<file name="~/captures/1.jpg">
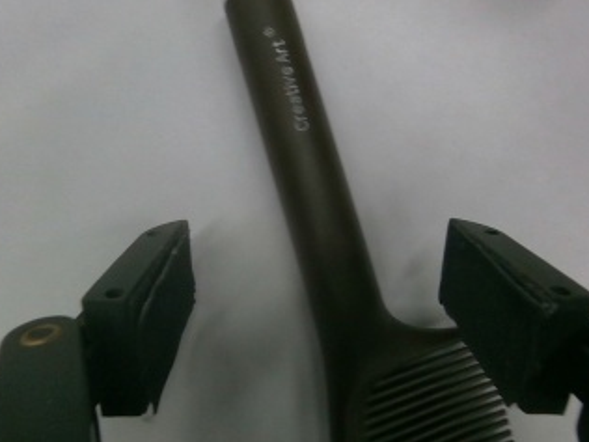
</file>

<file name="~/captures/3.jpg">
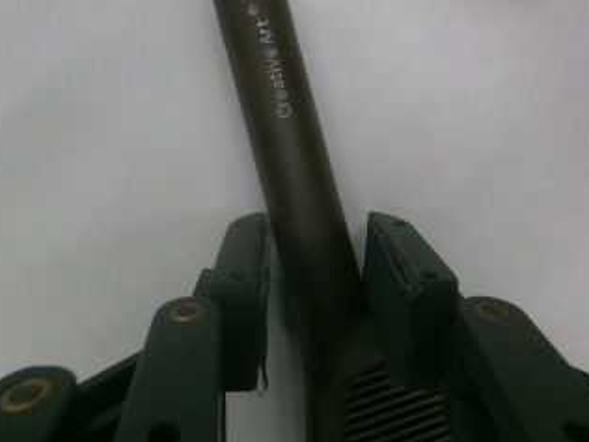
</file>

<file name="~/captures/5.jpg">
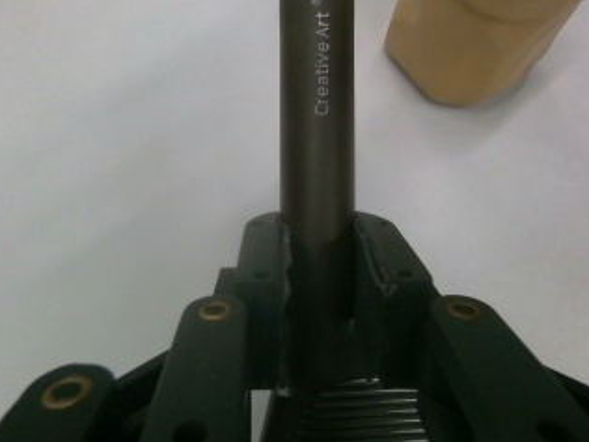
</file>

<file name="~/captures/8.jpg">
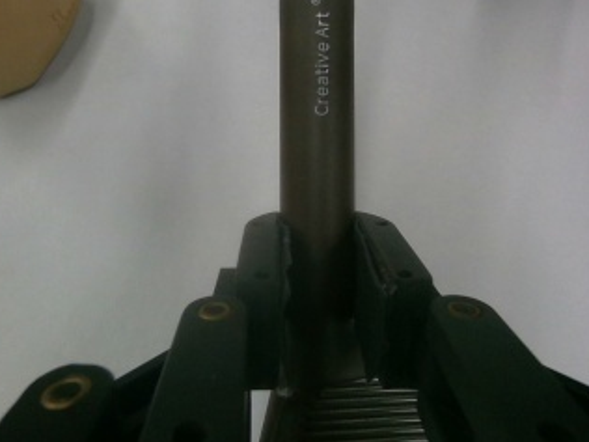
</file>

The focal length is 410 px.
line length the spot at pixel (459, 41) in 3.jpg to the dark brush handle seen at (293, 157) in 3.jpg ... 3 inches.
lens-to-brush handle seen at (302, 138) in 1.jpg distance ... 4 inches.
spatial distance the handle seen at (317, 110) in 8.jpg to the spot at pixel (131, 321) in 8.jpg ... 5 inches.
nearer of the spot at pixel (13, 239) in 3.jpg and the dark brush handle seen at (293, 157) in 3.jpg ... The dark brush handle seen at (293, 157) in 3.jpg.
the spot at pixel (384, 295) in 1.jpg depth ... 5 inches.
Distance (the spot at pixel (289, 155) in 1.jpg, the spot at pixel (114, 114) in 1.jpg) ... 2 inches.
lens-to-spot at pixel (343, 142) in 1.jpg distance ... 5 inches.
